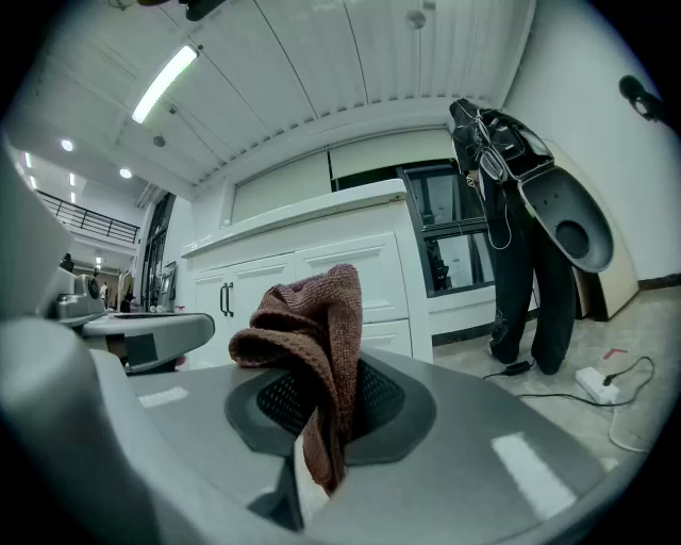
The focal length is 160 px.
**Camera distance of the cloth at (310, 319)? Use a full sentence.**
The cloth at (310, 319) lies at roughly 0.090 meters from the camera.

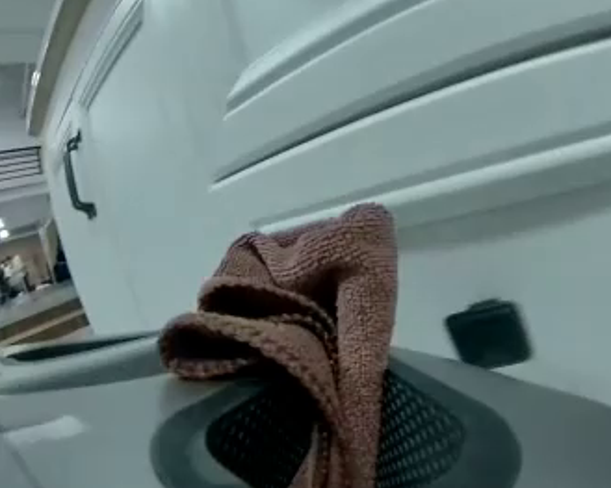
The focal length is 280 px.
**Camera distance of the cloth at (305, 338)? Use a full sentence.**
The cloth at (305, 338) lies at roughly 0.083 meters from the camera.

